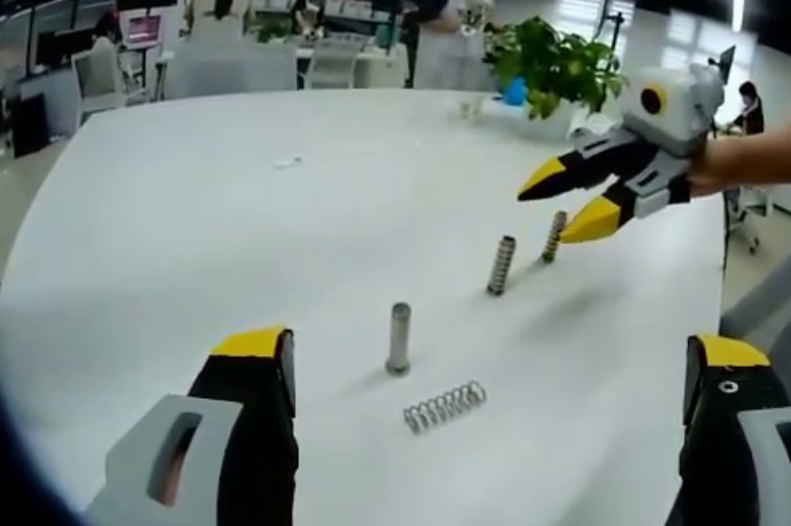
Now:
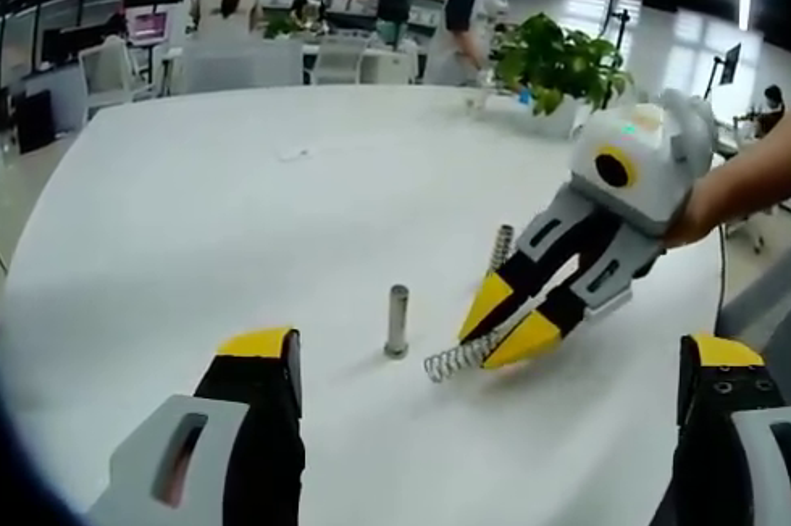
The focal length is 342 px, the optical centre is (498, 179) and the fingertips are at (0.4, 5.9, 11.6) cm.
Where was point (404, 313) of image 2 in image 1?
[406, 332]
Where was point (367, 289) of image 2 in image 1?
[366, 304]
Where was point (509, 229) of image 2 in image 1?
[511, 241]
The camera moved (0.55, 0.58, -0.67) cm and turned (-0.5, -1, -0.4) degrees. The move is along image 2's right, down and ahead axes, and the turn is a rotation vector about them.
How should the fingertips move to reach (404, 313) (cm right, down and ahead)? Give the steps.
Match in image 1: (406, 332)
Lens distortion: too large to triangulate
Depth by eye ~ 18.9 cm
Right of the camera ~ -5.6 cm
Down from the camera ~ 8.1 cm
From the fingertips = (right, down, depth) - fingertips = (-5.6, 8.1, 18.9) - (0.4, 5.9, 11.6) = (-6.0, 2.2, 7.3) cm
Between the fingers? no
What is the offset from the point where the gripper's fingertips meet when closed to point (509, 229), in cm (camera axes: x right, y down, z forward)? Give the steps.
Match in image 1: (511, 241)
Lens distortion: small
Without the rotation = (511, 241) rotated by (0.5, 1, 0.4) degrees = (517, 238)
Shift in y = 238 - 229 = 9 px, too small to triangulate
Depth by eye ~ 28.4 cm
Right of the camera = (x - centre x) * depth / focal length = (509 - 498) * 28.4 / 342 = 0.9 cm
Down from the camera = (y - centre y) * depth / focal length = (229 - 179) * 28.4 / 342 = 4.2 cm
From the fingertips = (right, down, depth) - fingertips = (0.9, 4.2, 28.4) - (0.4, 5.9, 11.6) = (0.5, -1.7, 16.8) cm
Between the fingers? no
